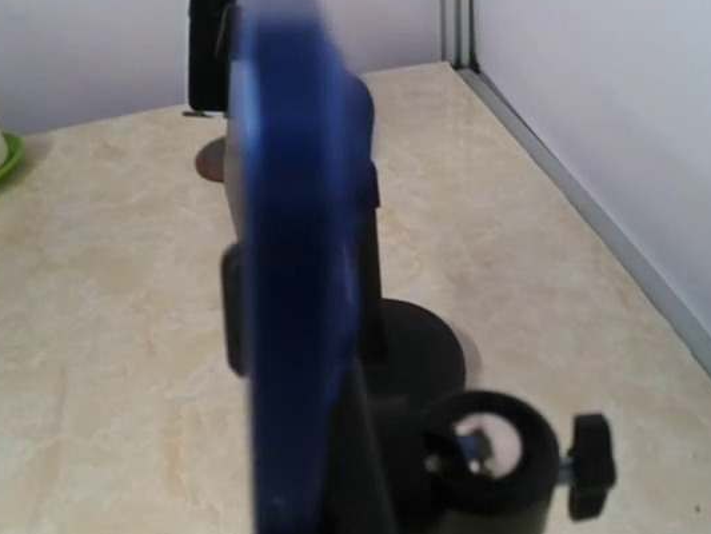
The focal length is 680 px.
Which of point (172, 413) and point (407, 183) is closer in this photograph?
point (172, 413)

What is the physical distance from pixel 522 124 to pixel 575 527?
459 millimetres

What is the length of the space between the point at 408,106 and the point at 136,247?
1.083ft

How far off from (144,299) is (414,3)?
0.517 metres

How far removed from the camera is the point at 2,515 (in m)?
0.350

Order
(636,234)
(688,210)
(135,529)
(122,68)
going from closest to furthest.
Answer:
(135,529) < (688,210) < (636,234) < (122,68)

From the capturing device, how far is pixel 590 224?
1.732ft

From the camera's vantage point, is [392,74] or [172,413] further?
[392,74]

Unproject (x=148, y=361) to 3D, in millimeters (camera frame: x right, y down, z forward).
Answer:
(-139, 63, 443)

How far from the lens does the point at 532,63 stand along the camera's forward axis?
660 mm

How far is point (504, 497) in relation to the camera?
0.108m

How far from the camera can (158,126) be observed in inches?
28.73

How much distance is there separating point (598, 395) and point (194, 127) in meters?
0.511

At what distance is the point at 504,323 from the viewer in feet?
1.460

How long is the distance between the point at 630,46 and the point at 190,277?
0.376 metres

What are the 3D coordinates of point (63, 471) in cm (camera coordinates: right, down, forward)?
(-17.2, 12.1, 37.4)

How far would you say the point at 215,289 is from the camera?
497mm

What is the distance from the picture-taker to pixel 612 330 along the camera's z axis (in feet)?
1.415

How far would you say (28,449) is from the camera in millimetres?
387

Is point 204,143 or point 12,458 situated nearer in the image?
point 12,458

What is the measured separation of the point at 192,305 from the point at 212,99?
204 millimetres

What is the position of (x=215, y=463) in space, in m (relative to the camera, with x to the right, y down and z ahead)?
(-0.079, 0.112, 0.374)

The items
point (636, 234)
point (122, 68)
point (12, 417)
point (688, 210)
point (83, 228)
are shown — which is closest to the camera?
point (12, 417)
